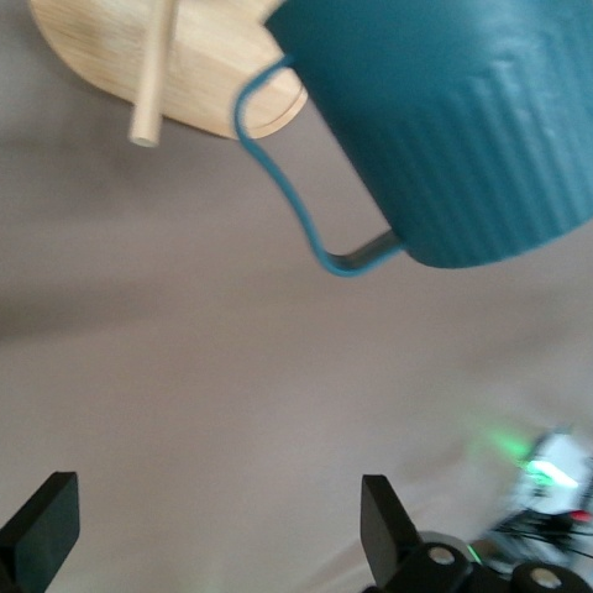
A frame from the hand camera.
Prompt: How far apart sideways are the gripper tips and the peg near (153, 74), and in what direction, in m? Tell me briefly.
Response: Approximately 0.026 meters left.

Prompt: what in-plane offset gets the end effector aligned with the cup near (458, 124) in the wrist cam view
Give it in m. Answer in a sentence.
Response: Move 0.067 meters right and 0.114 meters up to align with the cup near (458, 124).

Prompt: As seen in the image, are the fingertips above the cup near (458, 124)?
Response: No.

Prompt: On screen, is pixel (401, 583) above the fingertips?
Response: No.

